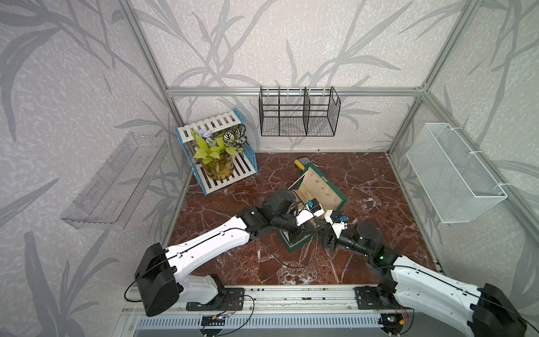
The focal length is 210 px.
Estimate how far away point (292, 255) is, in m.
0.854
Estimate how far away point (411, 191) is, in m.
1.096
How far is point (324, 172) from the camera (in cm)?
114.1
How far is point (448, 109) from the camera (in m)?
0.852
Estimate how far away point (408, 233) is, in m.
0.914
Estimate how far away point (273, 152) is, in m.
1.231
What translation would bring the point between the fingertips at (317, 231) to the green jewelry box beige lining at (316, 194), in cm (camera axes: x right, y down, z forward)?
2.8, -10.1, 20.7
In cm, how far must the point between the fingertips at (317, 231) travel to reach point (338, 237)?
6.7
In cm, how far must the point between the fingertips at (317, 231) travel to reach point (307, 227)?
8.8
